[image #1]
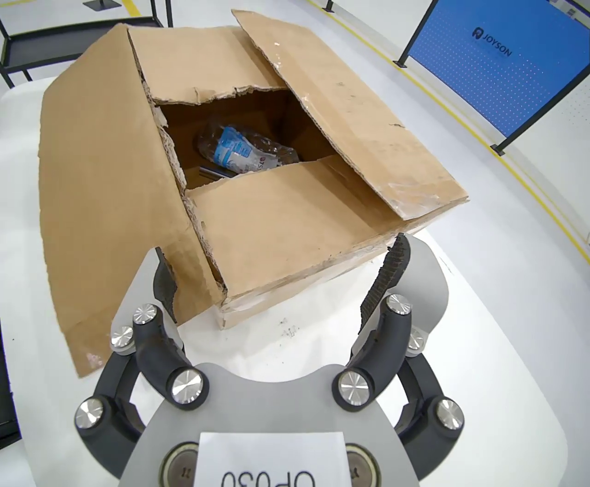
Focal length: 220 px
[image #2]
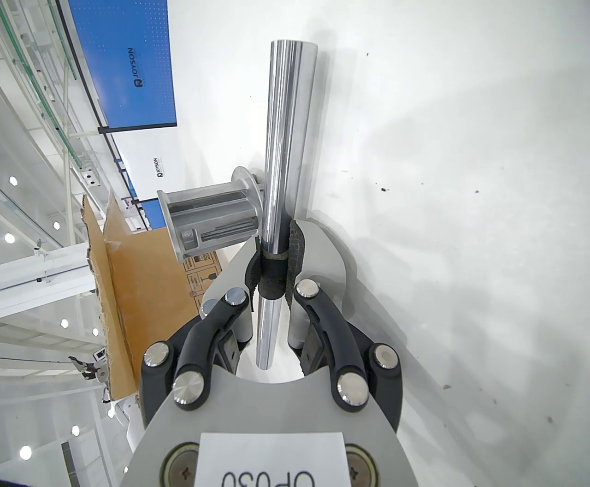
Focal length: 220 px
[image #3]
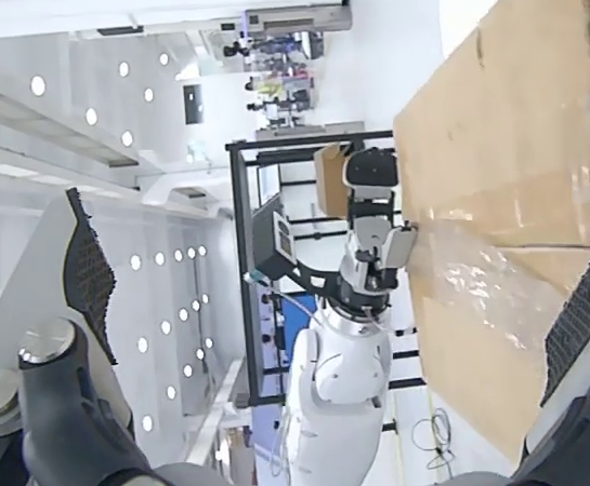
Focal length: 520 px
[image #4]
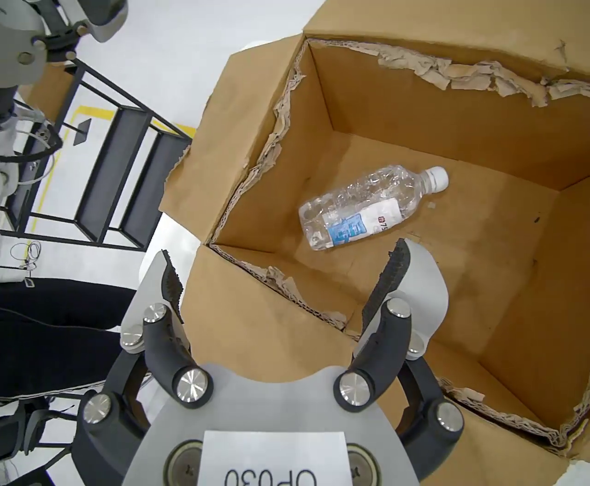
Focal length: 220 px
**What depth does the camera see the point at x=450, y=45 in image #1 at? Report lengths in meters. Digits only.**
1.93

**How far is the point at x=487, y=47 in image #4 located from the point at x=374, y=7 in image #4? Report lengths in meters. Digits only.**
0.11

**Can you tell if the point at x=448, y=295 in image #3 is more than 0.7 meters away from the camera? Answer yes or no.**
No

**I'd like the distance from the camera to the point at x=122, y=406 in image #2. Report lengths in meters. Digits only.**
0.61

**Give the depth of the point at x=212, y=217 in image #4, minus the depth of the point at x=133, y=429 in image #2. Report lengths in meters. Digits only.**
-0.34

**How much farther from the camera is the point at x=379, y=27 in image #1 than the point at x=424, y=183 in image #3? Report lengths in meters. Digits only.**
2.01

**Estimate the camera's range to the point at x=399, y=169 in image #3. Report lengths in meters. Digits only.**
0.48

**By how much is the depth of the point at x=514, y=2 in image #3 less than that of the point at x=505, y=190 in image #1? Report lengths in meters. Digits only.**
1.51

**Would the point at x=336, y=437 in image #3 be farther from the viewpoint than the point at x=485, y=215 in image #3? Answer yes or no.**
Yes

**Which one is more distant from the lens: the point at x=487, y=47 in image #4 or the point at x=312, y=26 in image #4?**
point at x=312, y=26 in image #4

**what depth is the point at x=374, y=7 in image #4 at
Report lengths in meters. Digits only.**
0.18

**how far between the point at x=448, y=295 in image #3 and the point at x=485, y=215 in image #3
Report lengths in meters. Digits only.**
0.11

